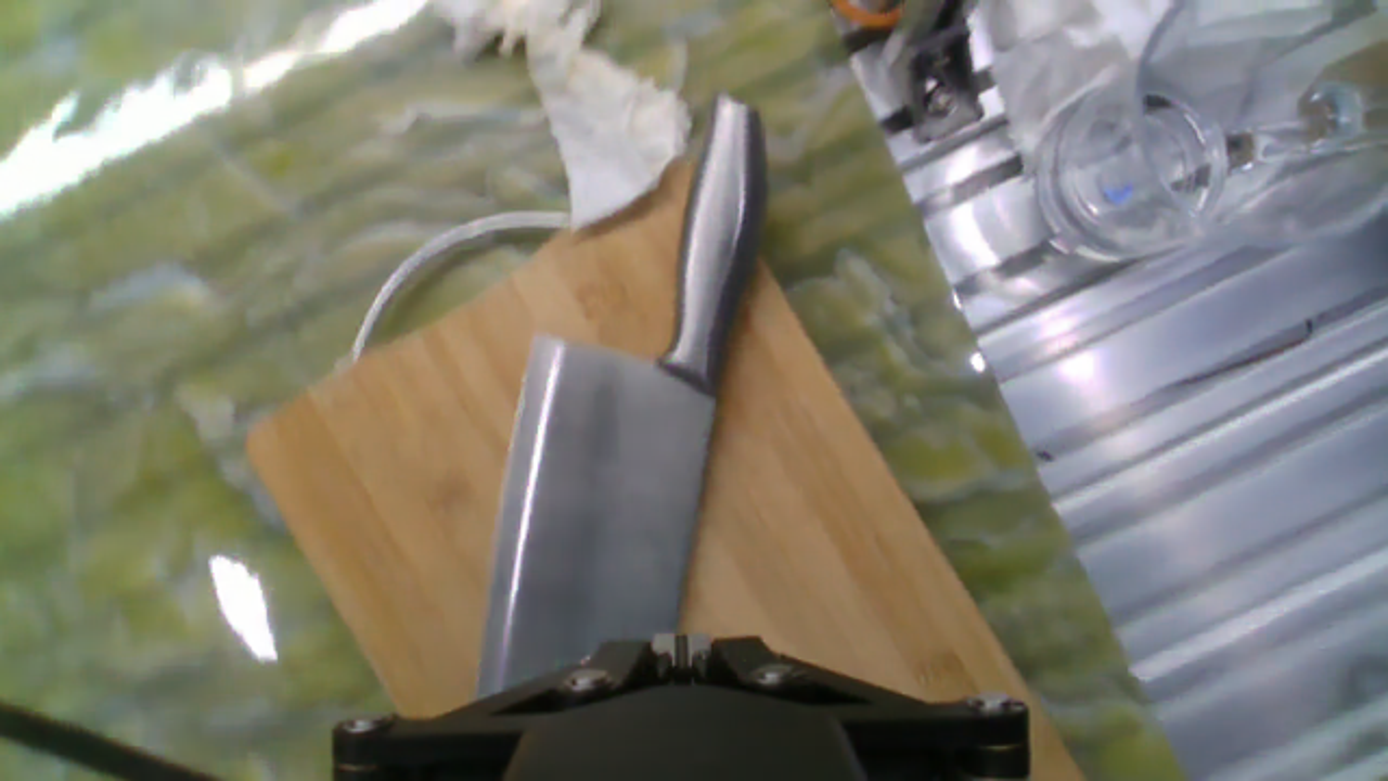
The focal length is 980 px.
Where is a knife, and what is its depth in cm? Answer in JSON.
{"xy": [608, 500], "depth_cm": 41.3}
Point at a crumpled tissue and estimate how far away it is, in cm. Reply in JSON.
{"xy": [586, 98], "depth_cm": 42.2}
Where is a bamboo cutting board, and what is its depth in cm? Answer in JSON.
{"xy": [814, 521], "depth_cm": 41.9}
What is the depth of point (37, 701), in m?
0.451
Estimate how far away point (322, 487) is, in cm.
42.7
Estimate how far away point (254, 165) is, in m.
0.444
